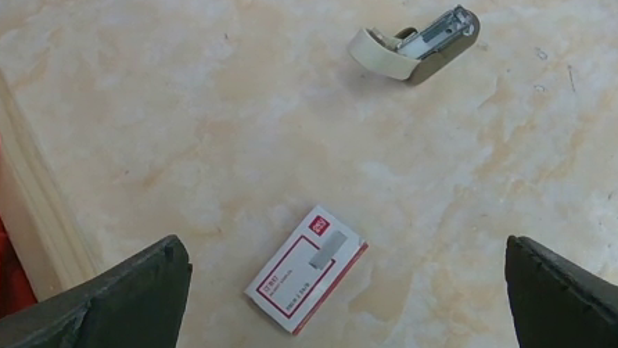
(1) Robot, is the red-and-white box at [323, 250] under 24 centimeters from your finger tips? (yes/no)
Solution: yes
